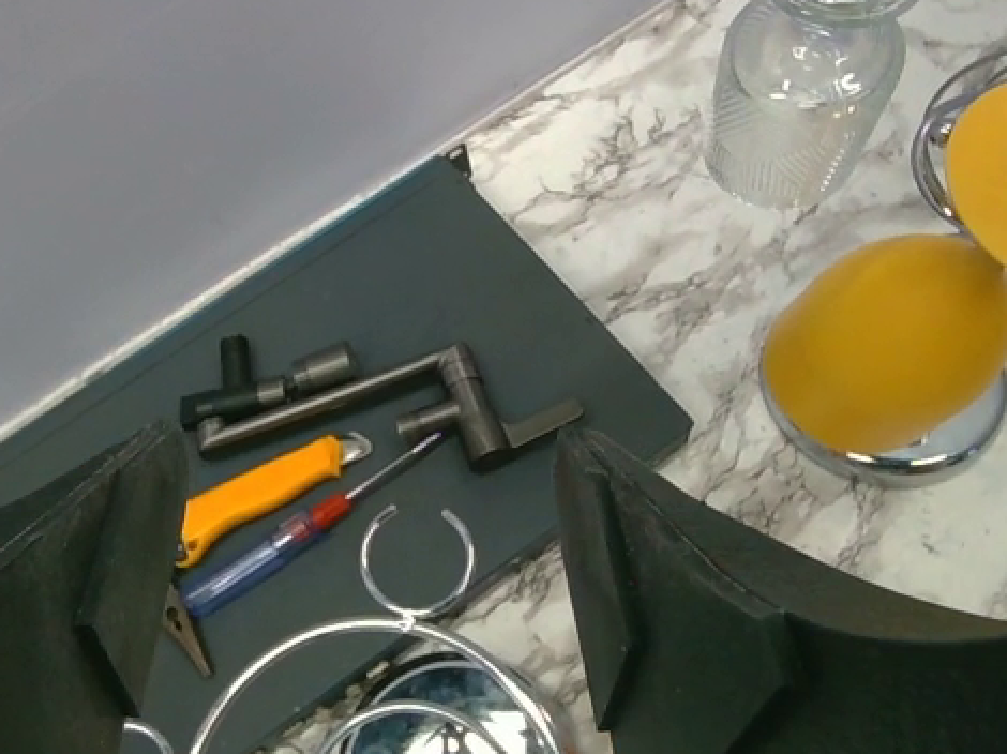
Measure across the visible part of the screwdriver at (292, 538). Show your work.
Physical size ≈ 19.5 cm
Endpoints: (187, 612), (442, 434)
Size in pixels = √((442 − 187)² + (612 − 434)²) = 311 px
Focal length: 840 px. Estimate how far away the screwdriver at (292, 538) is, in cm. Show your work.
Distance from the camera = focal length × physical size / size in pixels = 840 × 19.5 / 311 = 52.7 cm
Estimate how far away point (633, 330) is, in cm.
61.3
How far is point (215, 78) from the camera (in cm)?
56.3
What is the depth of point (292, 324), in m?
0.619
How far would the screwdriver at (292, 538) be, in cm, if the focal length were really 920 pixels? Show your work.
Distance from the camera = focal length × physical size / size in pixels = 920 × 19.5 / 311 = 57.7 cm
